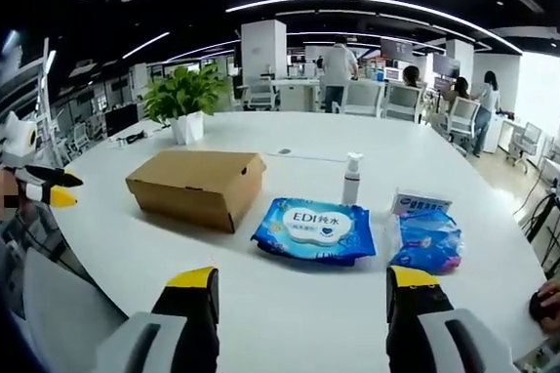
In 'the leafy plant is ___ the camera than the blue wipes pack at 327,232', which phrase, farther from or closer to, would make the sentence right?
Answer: farther from
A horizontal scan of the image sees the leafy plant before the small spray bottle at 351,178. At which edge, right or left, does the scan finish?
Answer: right
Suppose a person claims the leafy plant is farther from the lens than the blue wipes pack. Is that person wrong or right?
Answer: right
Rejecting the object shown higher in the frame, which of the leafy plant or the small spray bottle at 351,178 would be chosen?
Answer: the small spray bottle
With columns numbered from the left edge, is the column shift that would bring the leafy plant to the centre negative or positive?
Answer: positive
